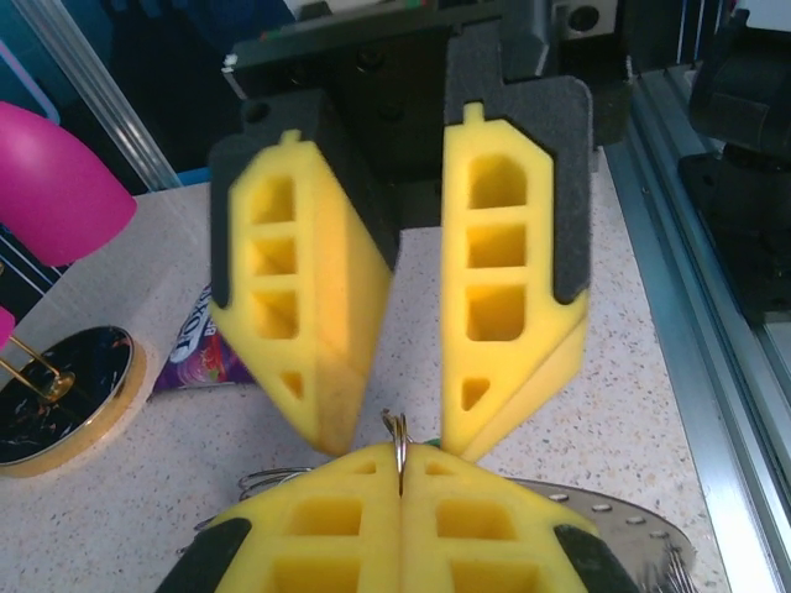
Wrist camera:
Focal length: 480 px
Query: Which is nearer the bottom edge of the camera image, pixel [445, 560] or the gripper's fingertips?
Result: Pixel [445, 560].
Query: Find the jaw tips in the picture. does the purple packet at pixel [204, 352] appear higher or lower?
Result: Higher.
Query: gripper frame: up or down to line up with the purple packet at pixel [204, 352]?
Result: Down.
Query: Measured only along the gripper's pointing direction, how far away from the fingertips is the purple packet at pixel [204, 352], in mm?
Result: 272 mm.
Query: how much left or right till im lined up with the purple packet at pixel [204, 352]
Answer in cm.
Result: Left by 16.9 cm.
